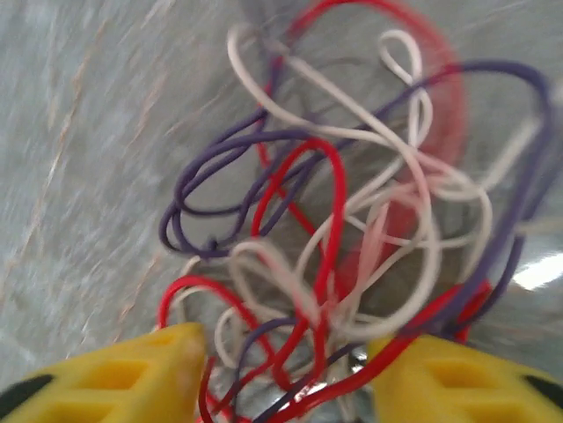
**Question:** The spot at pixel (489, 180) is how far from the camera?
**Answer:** around 8.1 cm

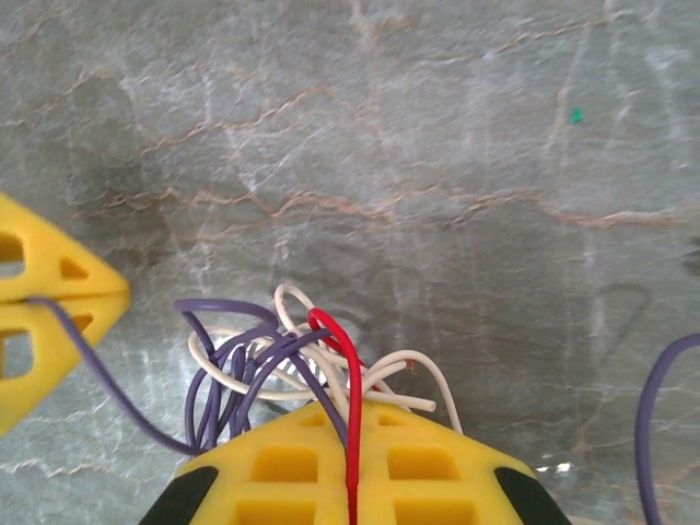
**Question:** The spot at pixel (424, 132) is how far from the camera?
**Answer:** around 9.9 cm

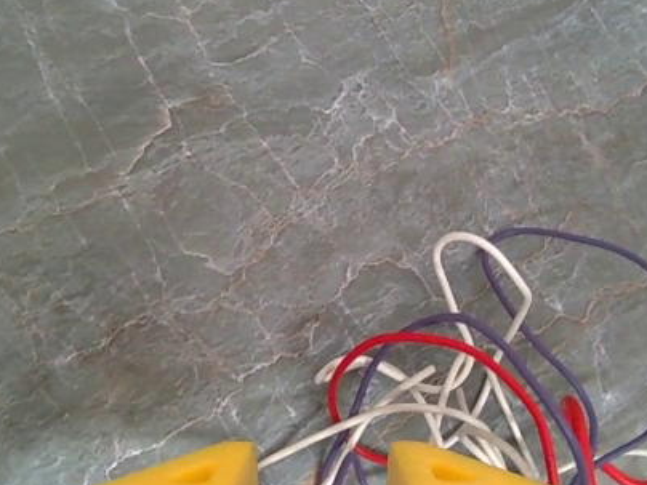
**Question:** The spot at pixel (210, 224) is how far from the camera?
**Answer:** around 14.8 cm

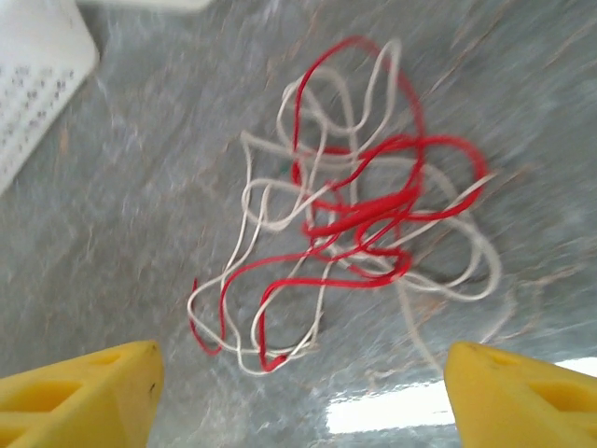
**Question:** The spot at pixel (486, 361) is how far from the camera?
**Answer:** around 7.8 cm

